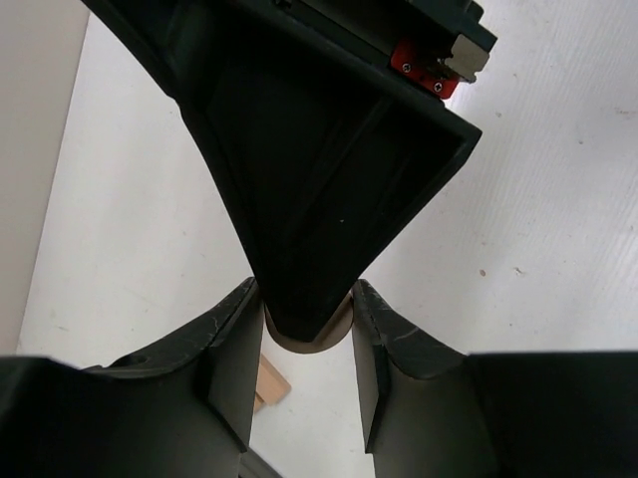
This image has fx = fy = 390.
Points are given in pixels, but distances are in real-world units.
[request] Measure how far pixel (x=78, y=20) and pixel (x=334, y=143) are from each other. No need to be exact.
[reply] Roughly 47 centimetres.
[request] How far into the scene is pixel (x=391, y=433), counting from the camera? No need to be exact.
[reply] Roughly 6 centimetres.
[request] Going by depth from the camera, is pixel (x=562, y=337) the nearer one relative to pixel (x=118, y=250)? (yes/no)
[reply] Yes.
